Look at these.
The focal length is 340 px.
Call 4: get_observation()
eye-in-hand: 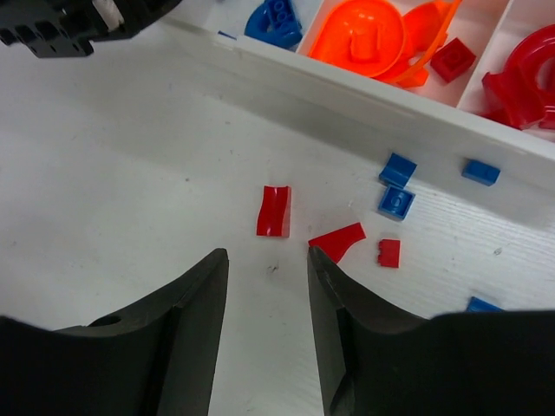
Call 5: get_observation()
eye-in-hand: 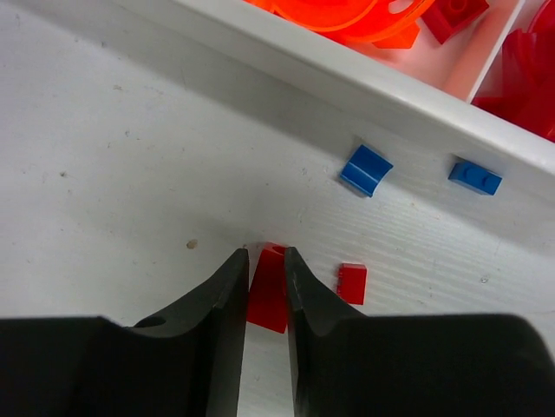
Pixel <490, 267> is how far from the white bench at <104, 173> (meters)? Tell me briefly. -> roughly 0.178 m
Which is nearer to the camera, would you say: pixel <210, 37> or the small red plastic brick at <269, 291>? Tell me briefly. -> The closer one is pixel <210, 37>.
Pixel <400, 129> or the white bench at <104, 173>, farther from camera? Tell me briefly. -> I think the white bench at <104, 173>.
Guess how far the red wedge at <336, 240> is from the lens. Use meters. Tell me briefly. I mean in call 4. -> Close to 0.195 m.
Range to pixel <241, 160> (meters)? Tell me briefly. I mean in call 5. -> Approximately 0.152 m.
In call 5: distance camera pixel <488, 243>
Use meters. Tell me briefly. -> Maybe 0.145 m.
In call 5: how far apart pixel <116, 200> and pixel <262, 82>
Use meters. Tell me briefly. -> Roughly 0.086 m in a straight line.
